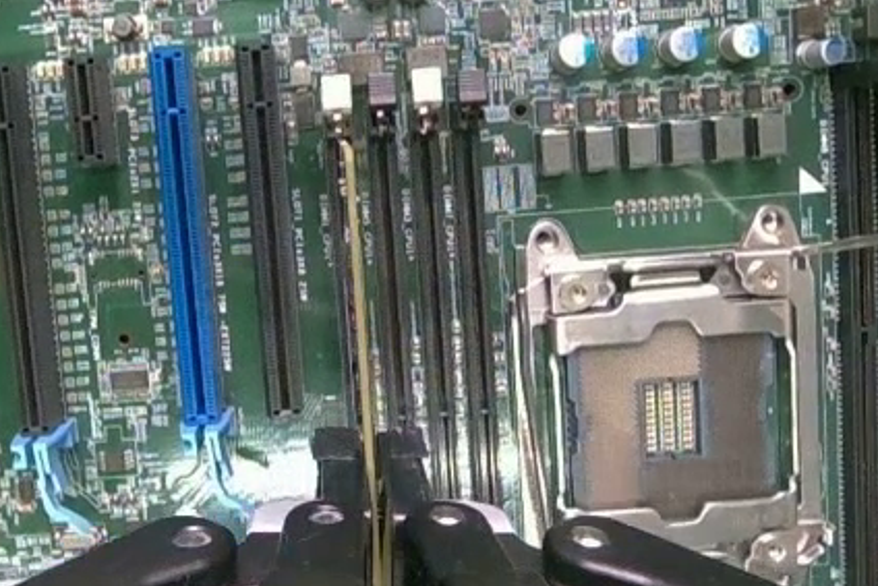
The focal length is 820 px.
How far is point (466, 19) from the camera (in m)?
0.199
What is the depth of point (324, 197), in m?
0.203
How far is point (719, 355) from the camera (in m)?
0.202
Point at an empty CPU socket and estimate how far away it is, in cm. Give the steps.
Pixel: (669, 413)
Edges: (548, 405), (819, 389)
Span in the image = √((819 - 548)² + (405 - 389)²) = 271 px
Real span ≈ 6.9 cm
Depth = focal length · real span / span in the image = 820 · 6.9 / 271 = 20.9 cm
